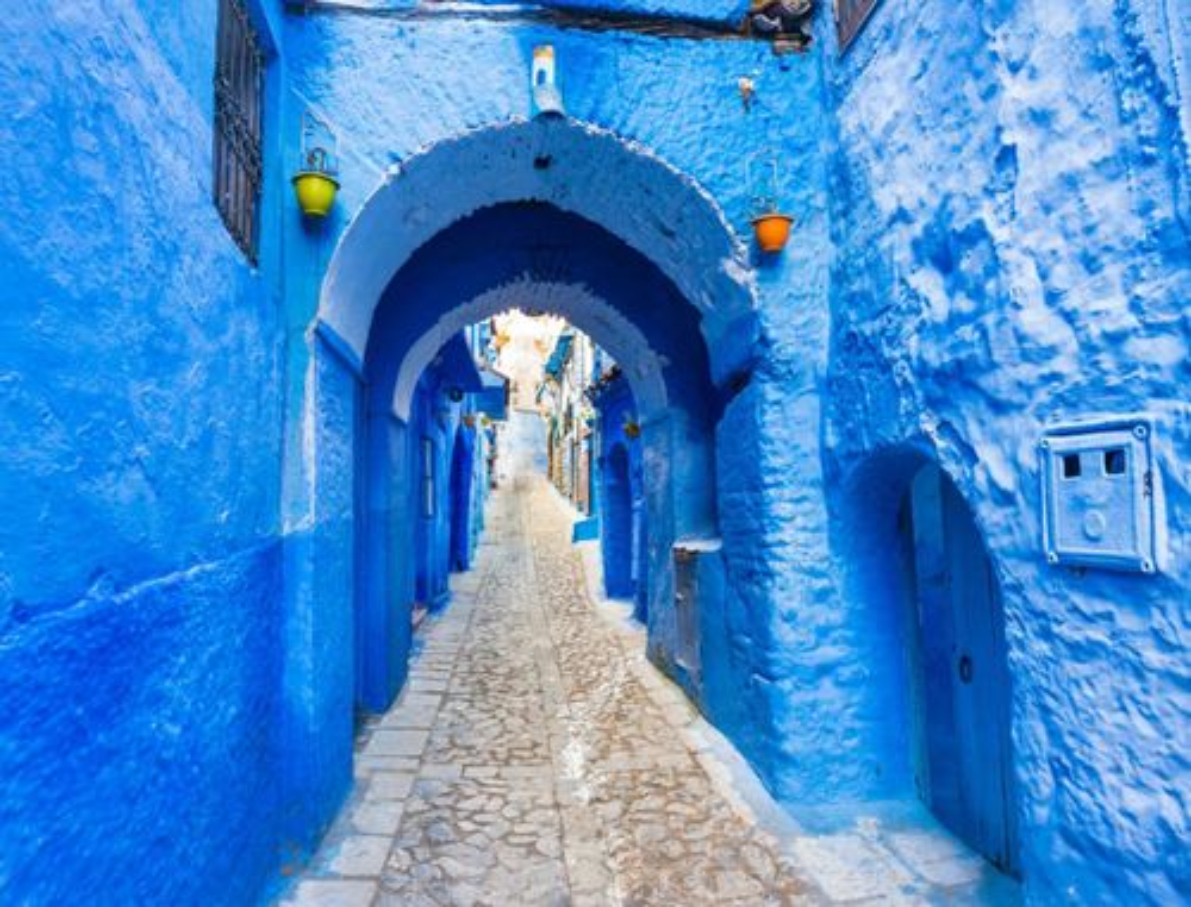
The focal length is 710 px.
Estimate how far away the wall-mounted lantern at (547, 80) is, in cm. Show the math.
Opposite edges: (539, 45), (550, 115)
Physical size ≈ 37.3 cm
Apparent size = √((550 - 539)² + (115 - 45)²) = 71 px
Depth = focal length · physical size / apparent size = 710 · 37.3 / 71 = 373.0 cm
